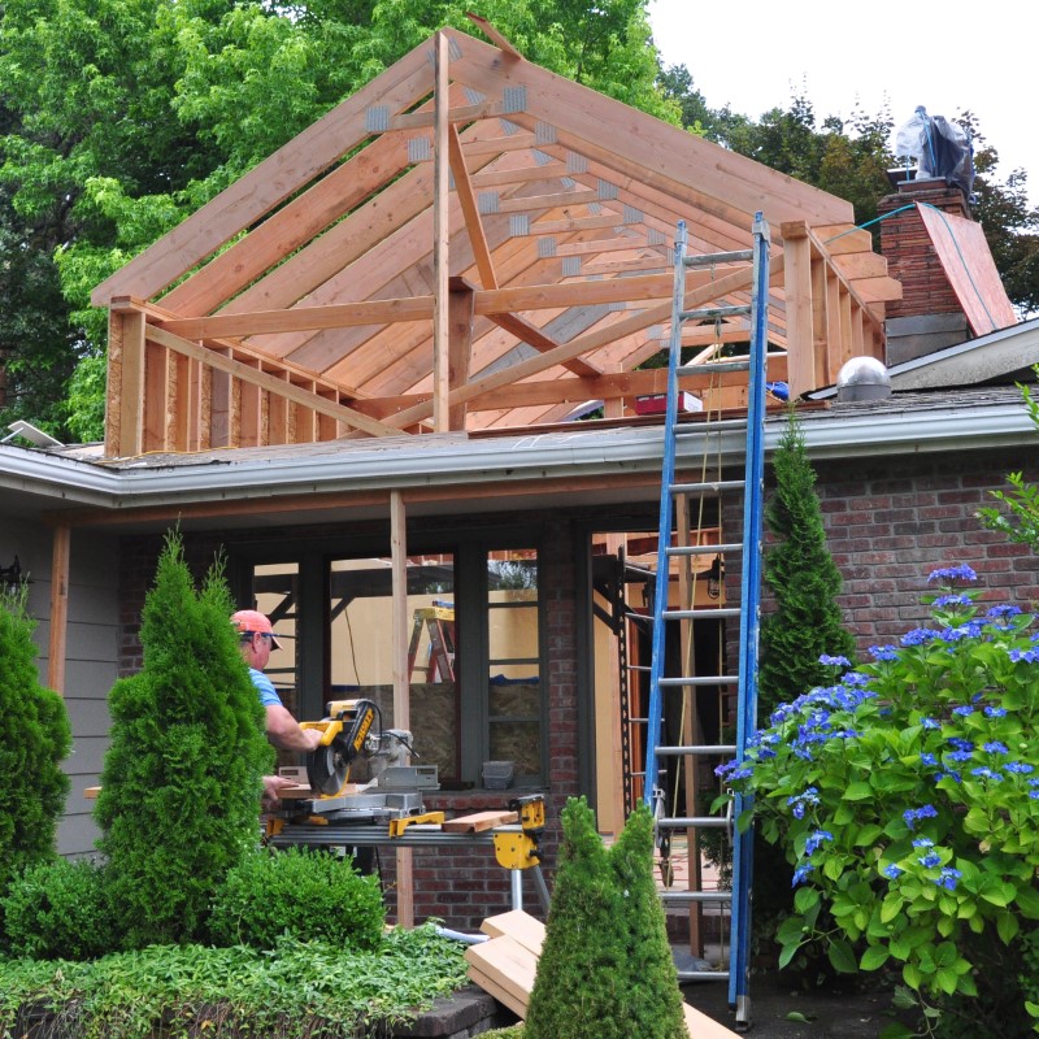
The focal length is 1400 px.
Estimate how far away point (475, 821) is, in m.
5.83
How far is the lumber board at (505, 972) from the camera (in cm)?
528.1
